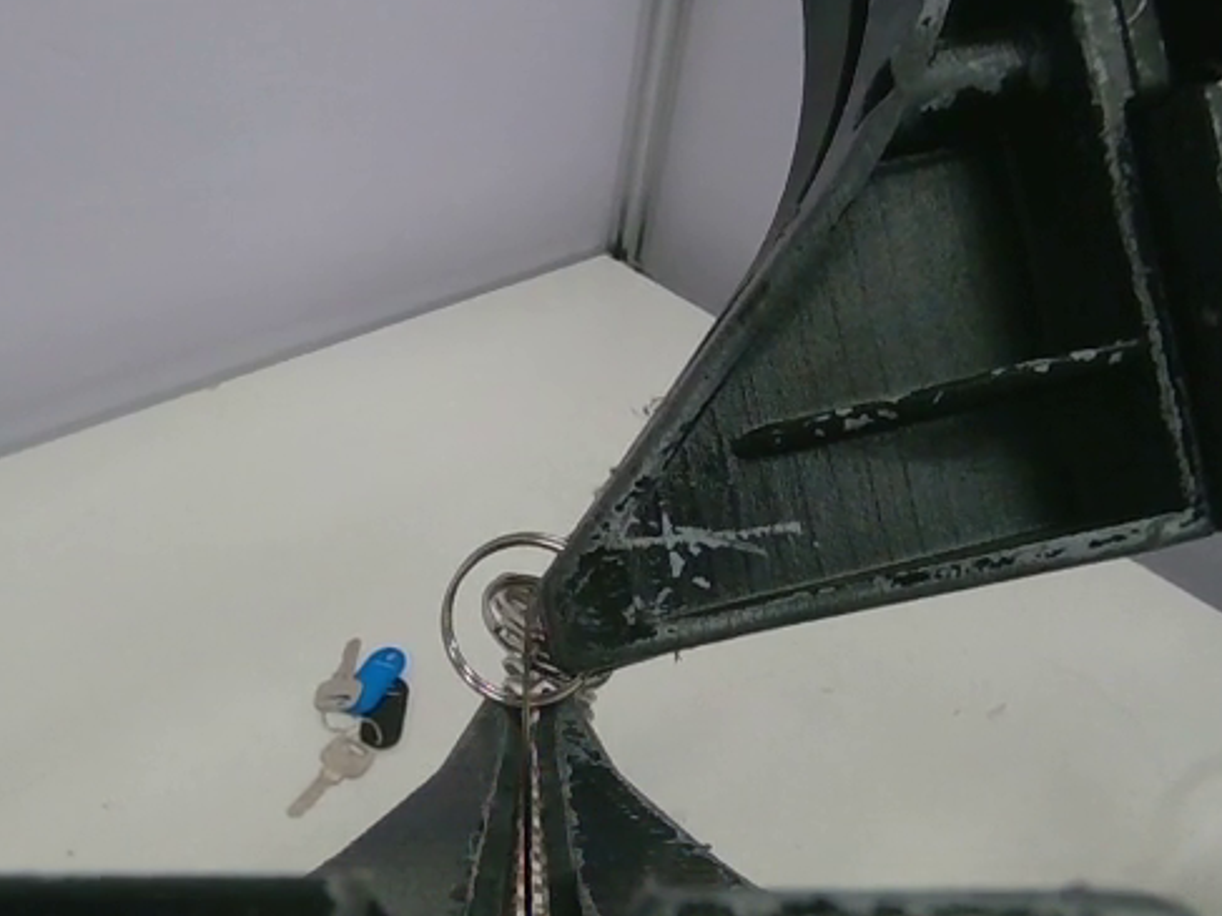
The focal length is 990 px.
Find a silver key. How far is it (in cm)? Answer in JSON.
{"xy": [345, 759], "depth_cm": 49.5}
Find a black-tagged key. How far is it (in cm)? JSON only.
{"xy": [382, 726], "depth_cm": 50.7}
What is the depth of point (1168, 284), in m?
0.114
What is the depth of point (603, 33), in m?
0.801
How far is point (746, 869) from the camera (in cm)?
46.9
